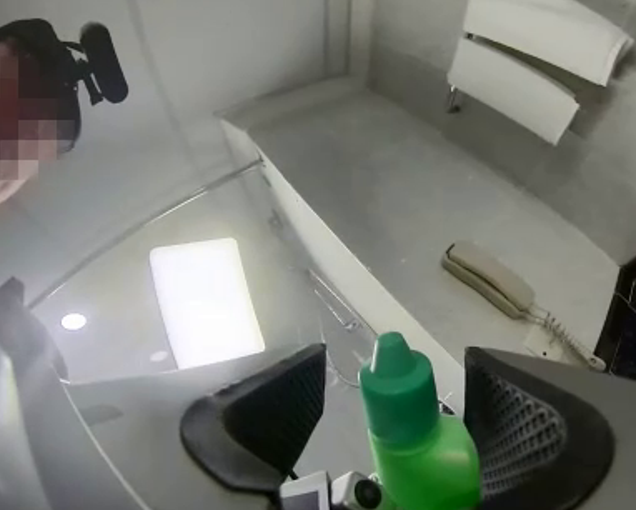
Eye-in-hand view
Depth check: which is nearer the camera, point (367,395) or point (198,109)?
point (367,395)

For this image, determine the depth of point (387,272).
53.9 centimeters

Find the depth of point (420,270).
52.8 centimeters

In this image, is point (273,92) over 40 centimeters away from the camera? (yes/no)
yes

